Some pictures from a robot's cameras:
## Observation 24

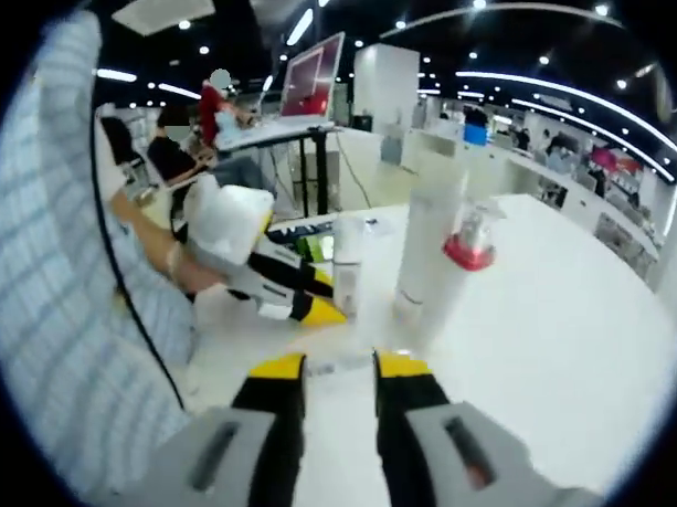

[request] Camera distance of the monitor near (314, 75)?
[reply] 1.5 ft
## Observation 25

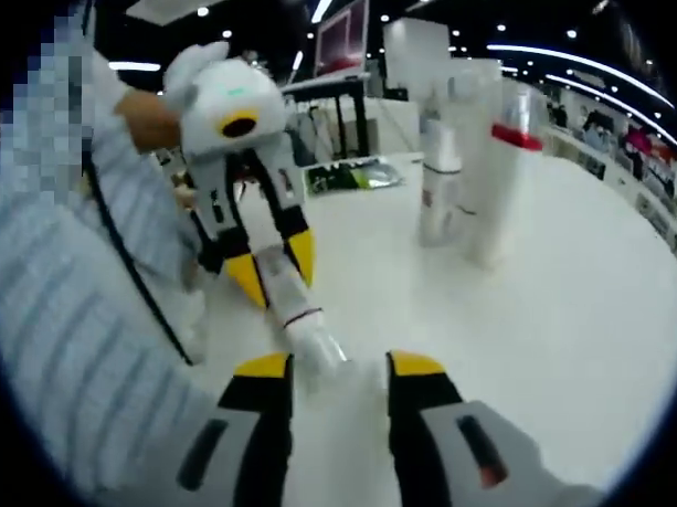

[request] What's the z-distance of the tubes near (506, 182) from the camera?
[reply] 0.4 ft
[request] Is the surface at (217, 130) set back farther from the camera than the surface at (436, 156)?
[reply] no
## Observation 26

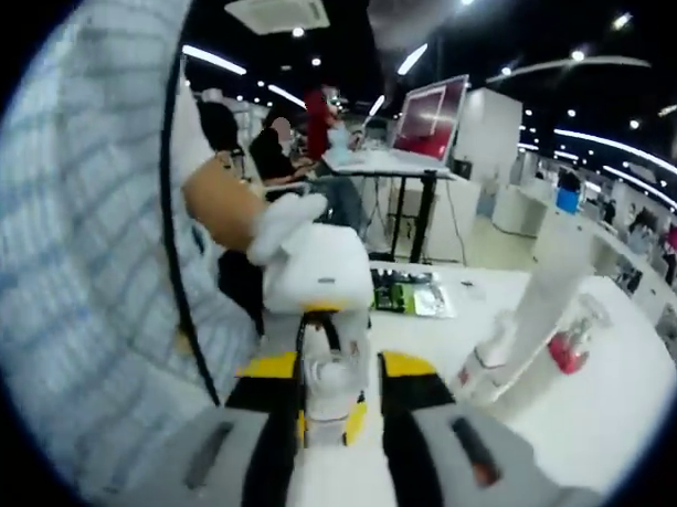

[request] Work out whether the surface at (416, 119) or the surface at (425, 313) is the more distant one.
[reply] the surface at (416, 119)
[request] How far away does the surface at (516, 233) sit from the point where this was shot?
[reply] 8.8 ft
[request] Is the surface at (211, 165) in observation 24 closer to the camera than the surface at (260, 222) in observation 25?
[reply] no
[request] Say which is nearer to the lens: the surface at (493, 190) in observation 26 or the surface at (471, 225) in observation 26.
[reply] the surface at (471, 225) in observation 26
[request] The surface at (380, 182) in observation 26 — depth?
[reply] 5.4 ft
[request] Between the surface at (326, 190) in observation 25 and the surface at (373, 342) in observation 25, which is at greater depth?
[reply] the surface at (326, 190) in observation 25
